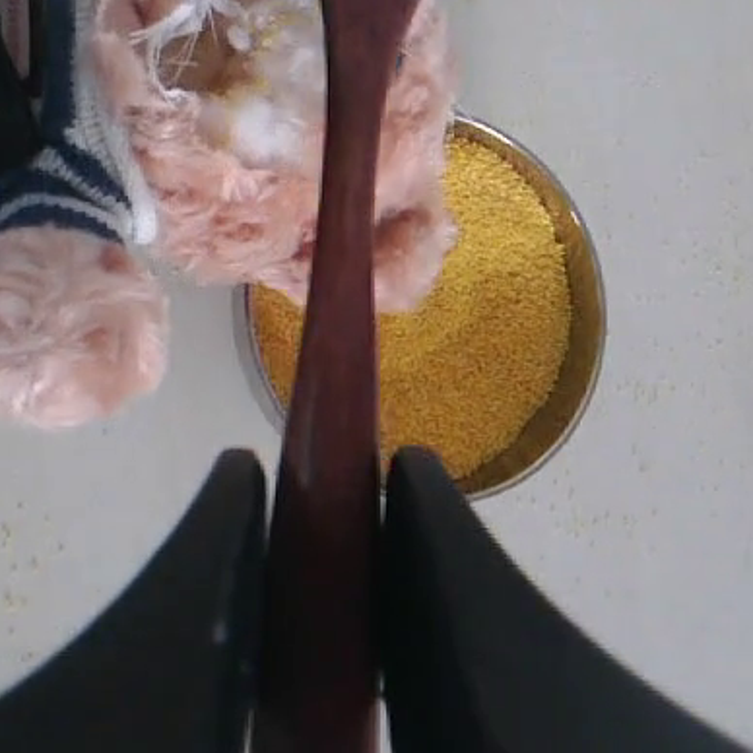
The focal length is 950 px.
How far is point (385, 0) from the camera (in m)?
0.12
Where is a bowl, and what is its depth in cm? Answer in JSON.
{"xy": [559, 412], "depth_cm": 35.1}
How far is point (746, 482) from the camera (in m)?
0.45
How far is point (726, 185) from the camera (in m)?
0.47
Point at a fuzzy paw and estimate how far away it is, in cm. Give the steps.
Location: (47, 323)
Endpoints: (26, 421), (73, 231)
Size in pixels = √((73 - 26)² + (421 - 231)²) = 196 px
True size ≈ 3.6 cm
Distance = focal length · true size / size in pixels = 950 · 3.6 / 196 = 17.4 cm
